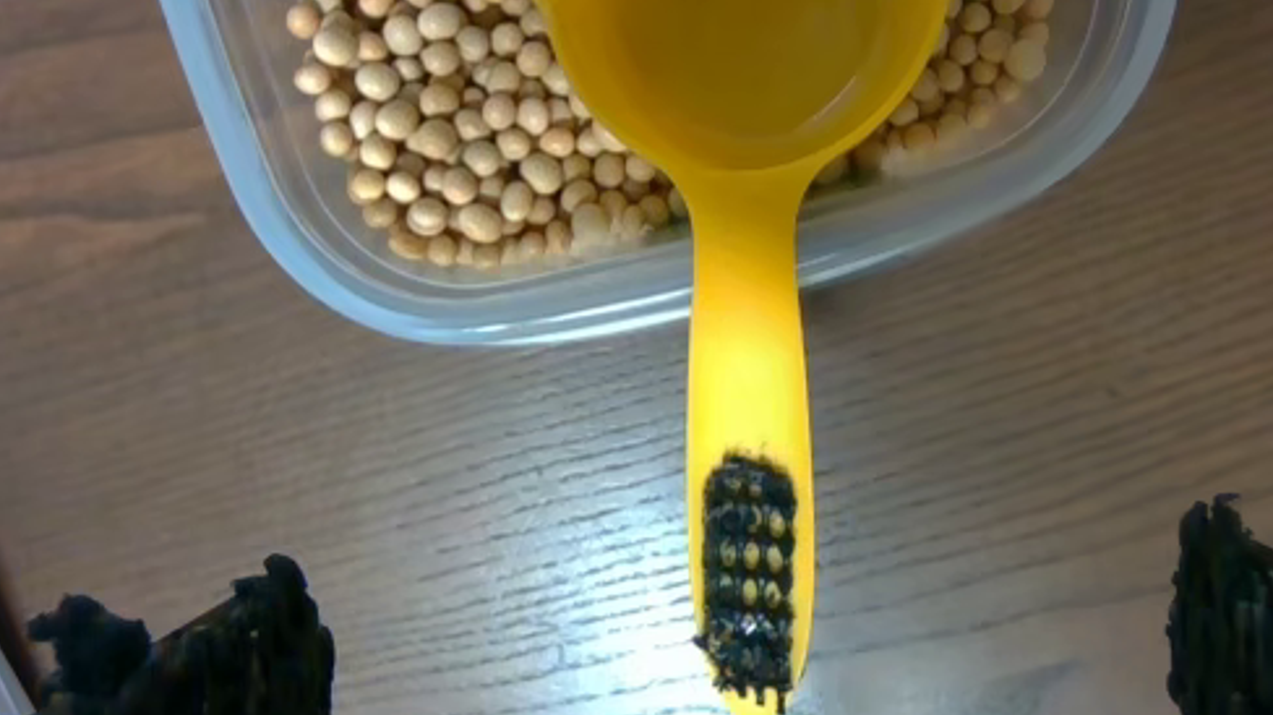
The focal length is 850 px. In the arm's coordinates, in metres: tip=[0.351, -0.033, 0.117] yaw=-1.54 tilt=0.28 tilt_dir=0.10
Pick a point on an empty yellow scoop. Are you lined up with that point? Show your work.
Empty yellow scoop: at (744, 14)
Spot straight below the gripper: (728, 487)
Gap right in the image: about 0.001 m
Gap up in the image: about 0.080 m
Image right, in the arm's axes = (cos(yaw), sin(yaw)) = (cos(-1.54), sin(-1.54)) = (0.031, -1.000)
Image up, in the arm's axes = (-sin(yaw), cos(yaw)) = (1.000, 0.031)
Move = gap right * image right + gap up * image up = 0.001 * (0.031, -1.000) + 0.080 * (1.000, 0.031) = (0.080, 0.001) m
New position = tip + move = (0.351, -0.033) + (0.080, 0.001) = (0.431, -0.032) m
Distance to move = sqrt(0.080^2 + 0.001^2) = 0.080 m
Lined up (within 0.02 m)? 0.080 >= 0.02, so no
